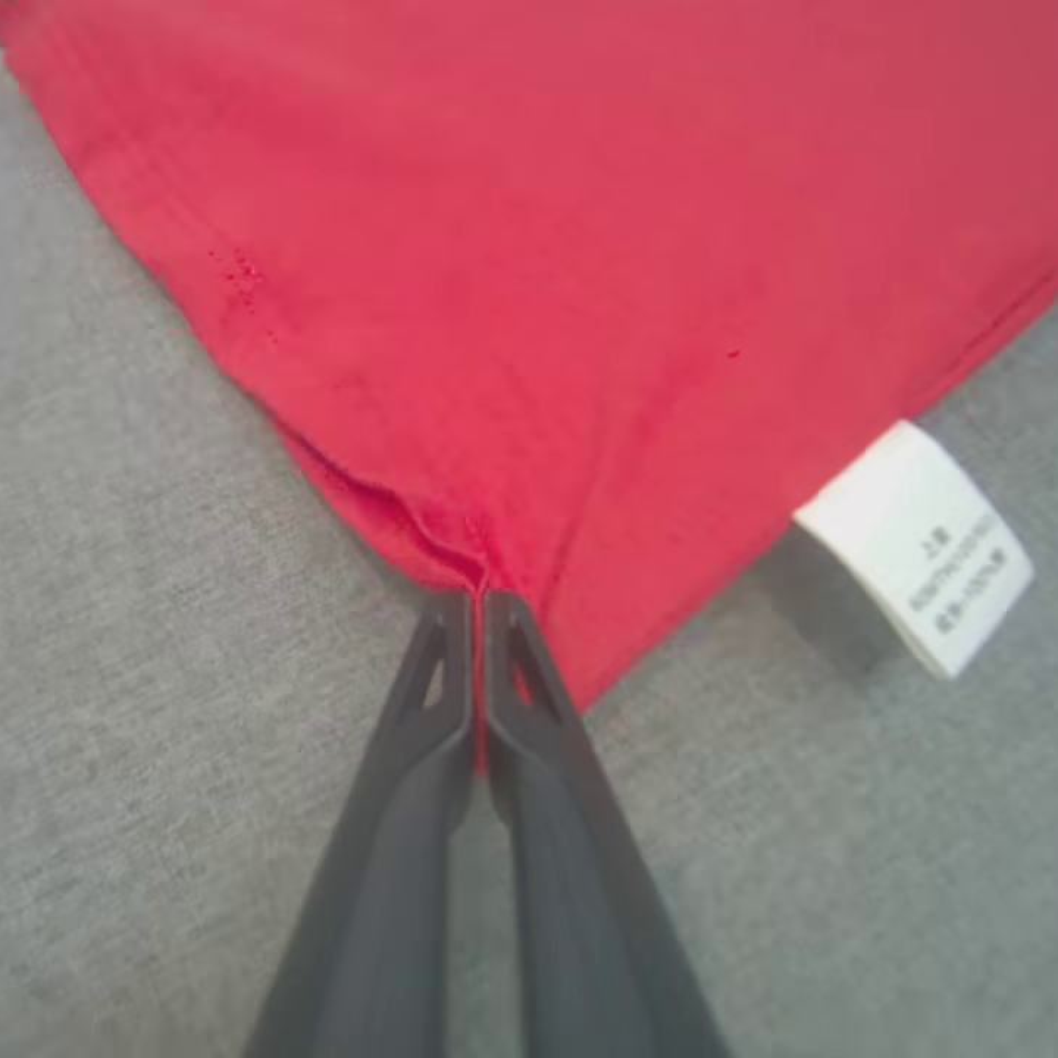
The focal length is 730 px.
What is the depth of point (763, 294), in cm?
13.8
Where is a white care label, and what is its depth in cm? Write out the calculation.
Pixel: (916, 547)
Endpoints: (851, 465), (997, 628)
Size in pixels = sqrt((997 - 851)**2 + (628 - 465)**2) = 219 px
Actual size ~ 3.0 cm
Depth = focal length * actual size / size in pixels = 730 * 3.0 / 219 = 10.0 cm
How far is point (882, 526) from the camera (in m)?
0.101
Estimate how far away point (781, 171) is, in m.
0.150
